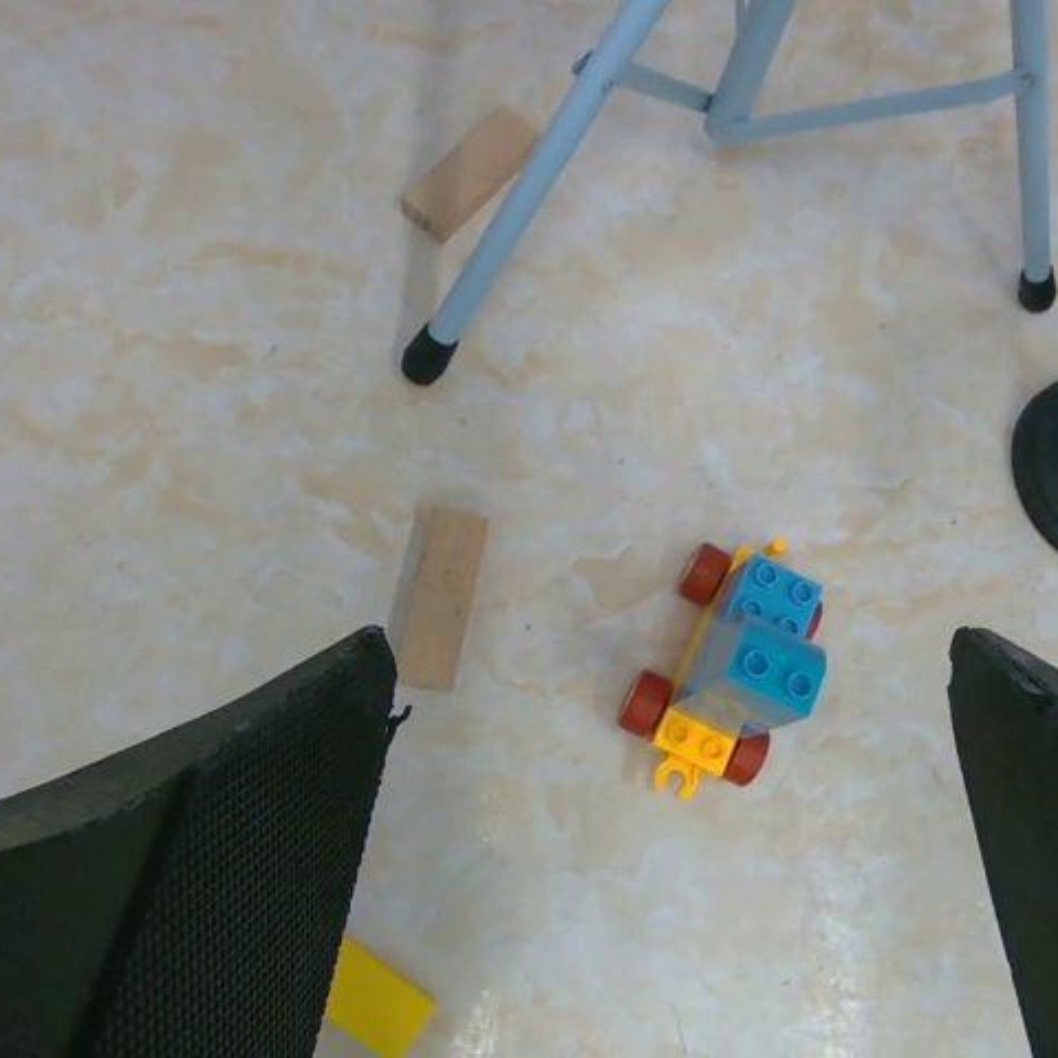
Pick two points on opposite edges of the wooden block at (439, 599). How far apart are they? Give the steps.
Actual size ≈ 7.7 cm
Opposite edges: (421, 689), (459, 510)
Size in pixels = √((459 - 421)² + (689 - 510)²) = 183 px
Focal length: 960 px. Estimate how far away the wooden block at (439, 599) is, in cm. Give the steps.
Distance = focal length × actual size / size in pixels = 960 × 7.7 / 183 = 40.4 cm
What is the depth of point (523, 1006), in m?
0.373
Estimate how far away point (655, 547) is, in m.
0.440
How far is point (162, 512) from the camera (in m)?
0.395
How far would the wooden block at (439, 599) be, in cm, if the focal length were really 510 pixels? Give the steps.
Distance = focal length × actual size / size in pixels = 510 × 7.7 / 183 = 21.5 cm
